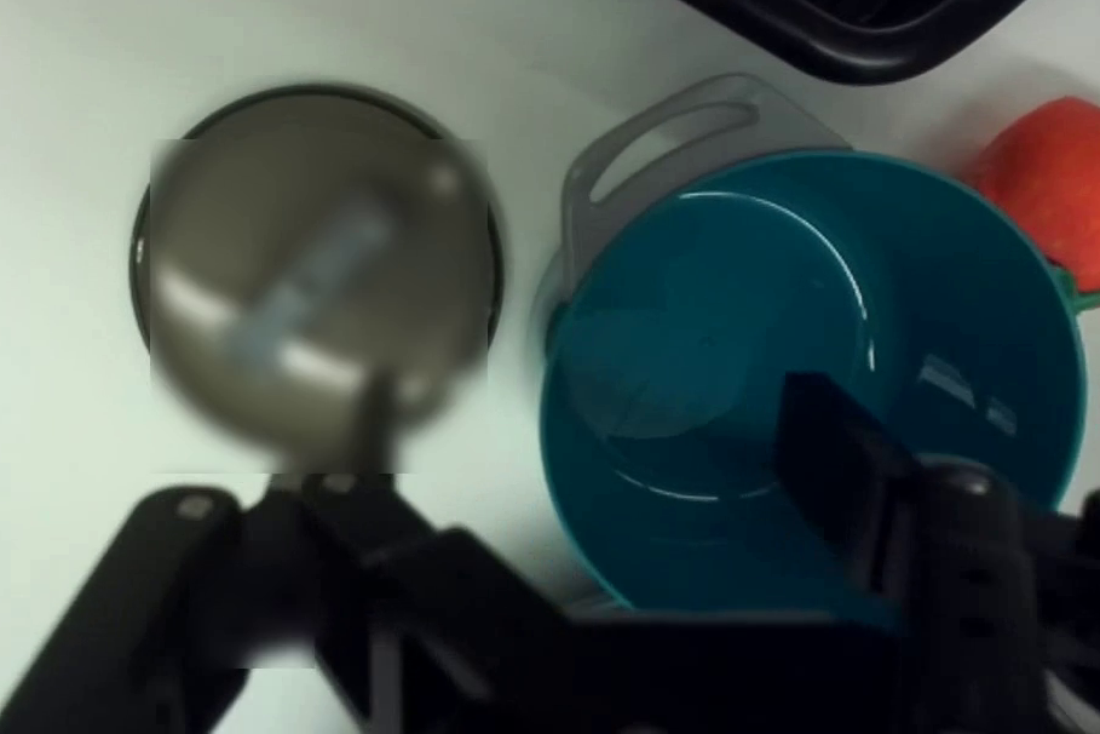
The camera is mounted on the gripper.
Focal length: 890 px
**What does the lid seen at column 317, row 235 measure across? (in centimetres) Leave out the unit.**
10.9

